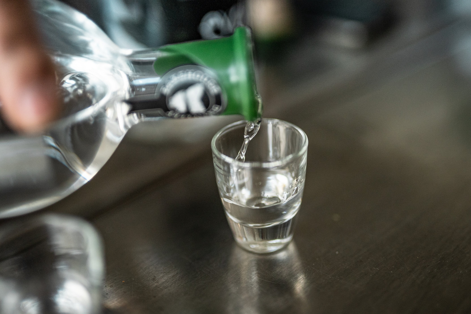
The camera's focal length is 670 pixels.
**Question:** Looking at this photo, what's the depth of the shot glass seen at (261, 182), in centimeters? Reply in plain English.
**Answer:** The estimated depth of the shot glass seen at (261, 182) from the camera is 31.9 centimeters.

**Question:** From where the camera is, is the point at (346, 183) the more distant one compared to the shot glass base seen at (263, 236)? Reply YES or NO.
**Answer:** YES

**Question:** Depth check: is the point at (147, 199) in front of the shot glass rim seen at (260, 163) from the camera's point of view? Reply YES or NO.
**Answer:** NO

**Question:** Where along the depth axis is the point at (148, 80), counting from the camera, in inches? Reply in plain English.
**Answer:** The point at (148, 80) has a depth from the camera of 11.4 inches.

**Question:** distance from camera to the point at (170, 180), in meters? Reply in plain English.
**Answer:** In camera coordinates, the point at (170, 180) has a depth of 0.375 meters.

